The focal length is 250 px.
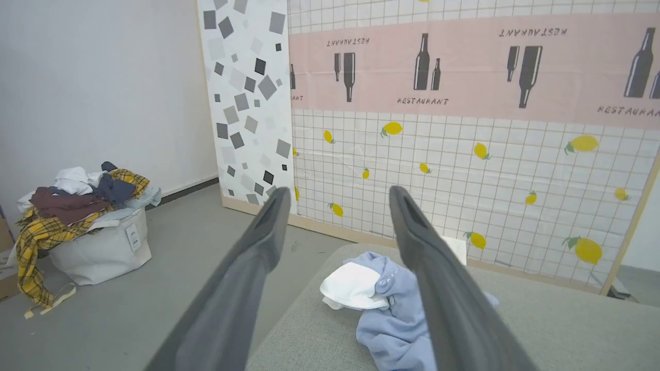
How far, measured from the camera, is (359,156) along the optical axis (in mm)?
1056

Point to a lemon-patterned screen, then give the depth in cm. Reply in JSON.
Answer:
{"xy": [464, 170], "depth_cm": 90.0}

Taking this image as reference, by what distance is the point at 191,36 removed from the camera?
154.9cm

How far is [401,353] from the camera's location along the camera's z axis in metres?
0.29

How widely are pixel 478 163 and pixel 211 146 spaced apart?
1682mm

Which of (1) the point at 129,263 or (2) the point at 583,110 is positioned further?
(1) the point at 129,263

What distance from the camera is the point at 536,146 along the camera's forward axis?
0.79 m

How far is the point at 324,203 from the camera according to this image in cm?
121.2

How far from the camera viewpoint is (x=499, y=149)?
2.731 feet

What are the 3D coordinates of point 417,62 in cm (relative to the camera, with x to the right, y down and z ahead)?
(30.2, -39.7, 86.1)

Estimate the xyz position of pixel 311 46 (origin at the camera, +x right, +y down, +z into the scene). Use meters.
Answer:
(-0.072, -0.523, 1.001)

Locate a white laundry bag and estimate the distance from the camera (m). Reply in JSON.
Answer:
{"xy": [98, 247], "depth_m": 0.921}

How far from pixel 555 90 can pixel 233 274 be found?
1.00 m

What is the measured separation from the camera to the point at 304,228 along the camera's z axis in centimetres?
132.7

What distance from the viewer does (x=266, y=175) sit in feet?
4.30

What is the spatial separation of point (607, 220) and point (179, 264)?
1593 mm

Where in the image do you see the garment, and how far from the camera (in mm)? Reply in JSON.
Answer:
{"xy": [392, 320], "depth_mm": 328}

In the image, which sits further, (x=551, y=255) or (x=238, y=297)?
(x=551, y=255)

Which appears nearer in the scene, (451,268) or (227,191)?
(451,268)

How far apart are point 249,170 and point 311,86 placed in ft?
1.92
